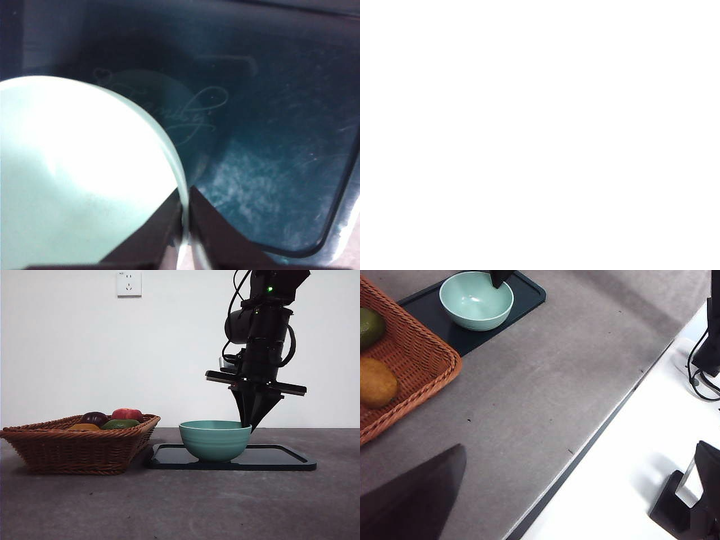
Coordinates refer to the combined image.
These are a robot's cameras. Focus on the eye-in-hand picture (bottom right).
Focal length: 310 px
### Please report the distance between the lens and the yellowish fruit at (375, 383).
40.3 cm

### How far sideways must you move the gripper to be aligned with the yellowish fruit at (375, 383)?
26.8 cm to the left

